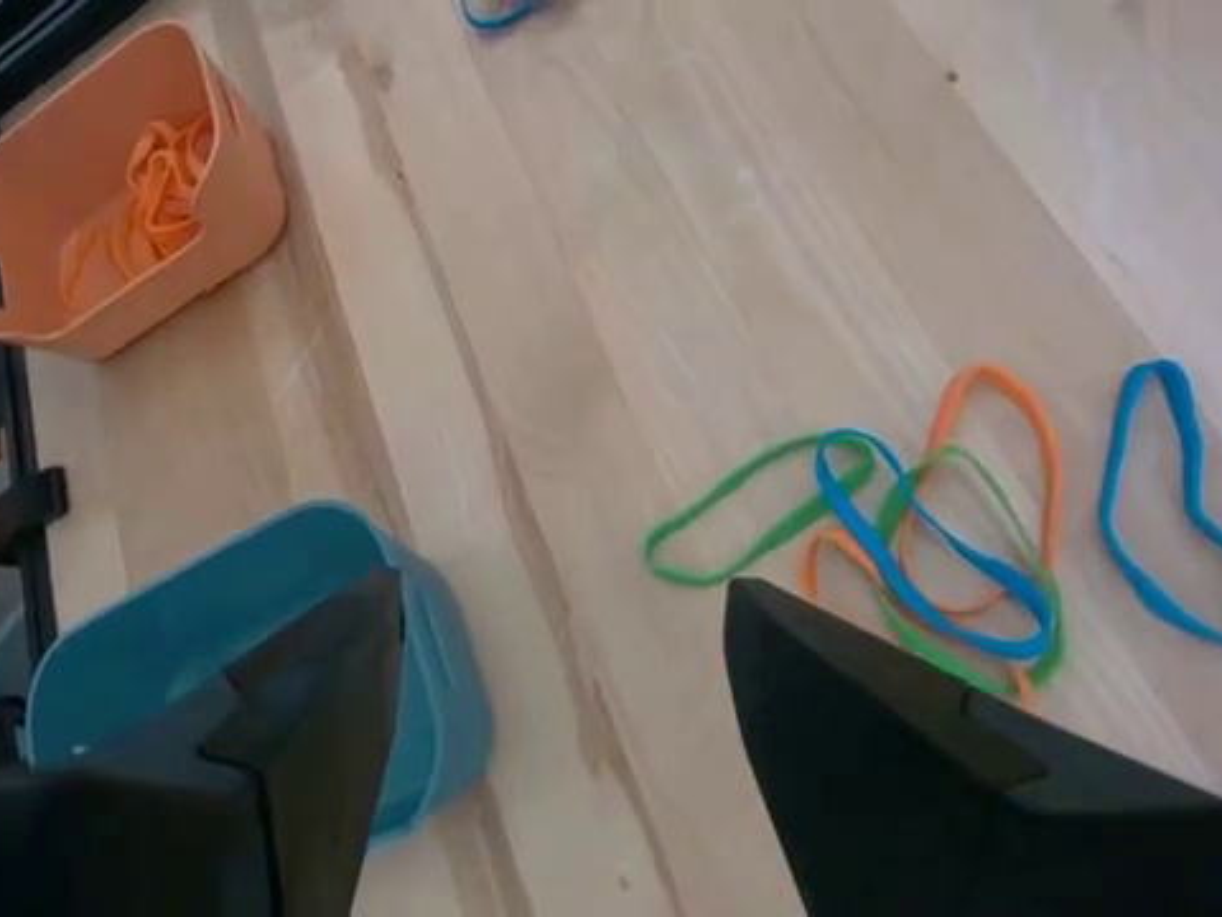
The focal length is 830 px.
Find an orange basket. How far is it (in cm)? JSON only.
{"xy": [42, 187], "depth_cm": 40.4}
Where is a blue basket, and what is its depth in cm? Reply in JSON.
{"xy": [166, 638], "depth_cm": 30.9}
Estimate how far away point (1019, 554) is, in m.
0.23
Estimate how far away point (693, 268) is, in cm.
29.2
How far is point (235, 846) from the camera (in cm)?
5.3
